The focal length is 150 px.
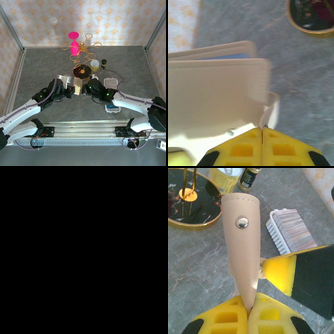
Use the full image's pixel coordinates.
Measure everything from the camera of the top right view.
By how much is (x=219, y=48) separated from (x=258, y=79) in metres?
0.039

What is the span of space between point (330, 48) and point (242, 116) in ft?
0.607

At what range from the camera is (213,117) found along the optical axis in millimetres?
101

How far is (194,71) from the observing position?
9.1cm

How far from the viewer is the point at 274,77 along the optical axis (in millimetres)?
280

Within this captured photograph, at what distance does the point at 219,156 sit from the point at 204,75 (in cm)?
4.8

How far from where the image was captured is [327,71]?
20.9 cm

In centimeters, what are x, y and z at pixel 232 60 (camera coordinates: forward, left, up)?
(9.3, 1.2, 1.4)

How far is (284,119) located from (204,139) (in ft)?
0.558

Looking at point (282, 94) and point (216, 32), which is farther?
point (216, 32)

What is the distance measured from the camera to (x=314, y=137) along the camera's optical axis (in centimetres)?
20.6

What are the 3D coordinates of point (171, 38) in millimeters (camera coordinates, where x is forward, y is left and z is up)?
(616, 322, 183)

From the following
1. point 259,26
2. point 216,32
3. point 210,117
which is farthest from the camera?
point 216,32

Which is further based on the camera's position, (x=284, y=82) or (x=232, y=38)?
(x=232, y=38)

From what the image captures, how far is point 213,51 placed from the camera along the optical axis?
11.1cm

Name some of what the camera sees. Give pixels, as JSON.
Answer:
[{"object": "blue credit card", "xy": [230, 56]}]

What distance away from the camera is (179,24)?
0.637 metres

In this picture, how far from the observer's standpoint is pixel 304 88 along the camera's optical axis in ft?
0.758
